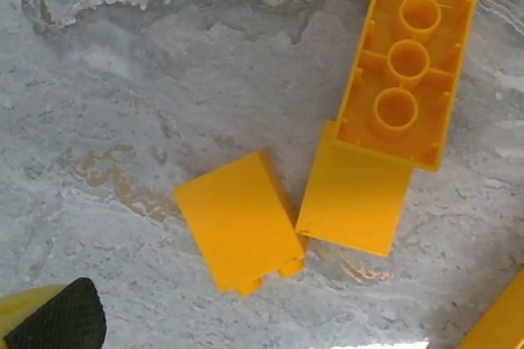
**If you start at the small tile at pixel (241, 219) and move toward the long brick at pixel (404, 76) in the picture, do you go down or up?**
up

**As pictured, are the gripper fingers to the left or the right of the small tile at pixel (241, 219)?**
right

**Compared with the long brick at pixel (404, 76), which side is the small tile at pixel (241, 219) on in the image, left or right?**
left

